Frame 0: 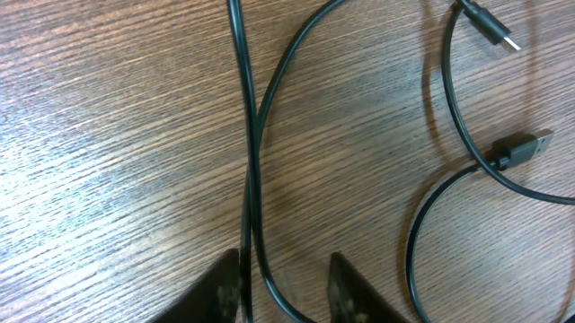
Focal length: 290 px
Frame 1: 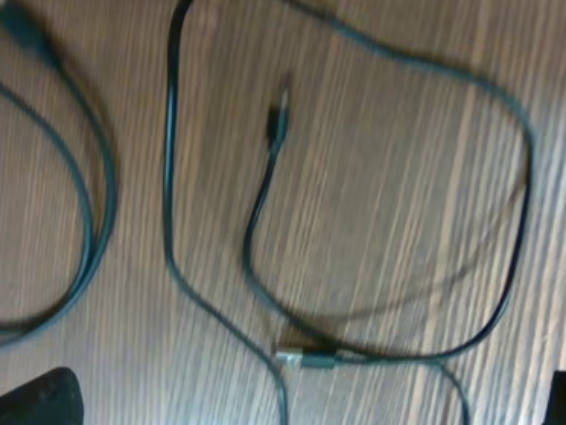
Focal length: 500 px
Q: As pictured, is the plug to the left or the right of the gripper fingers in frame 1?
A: left
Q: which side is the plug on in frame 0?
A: right
